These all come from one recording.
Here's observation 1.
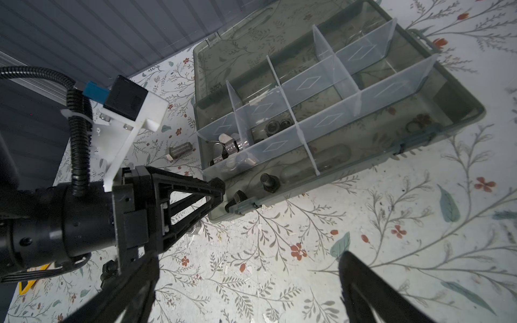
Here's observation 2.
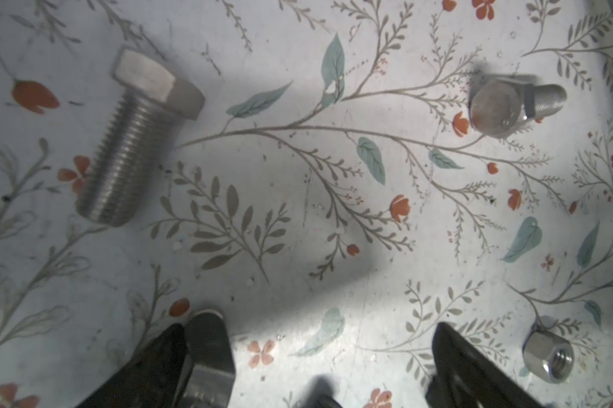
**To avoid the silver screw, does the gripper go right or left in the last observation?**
Left

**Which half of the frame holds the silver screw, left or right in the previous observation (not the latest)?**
Left

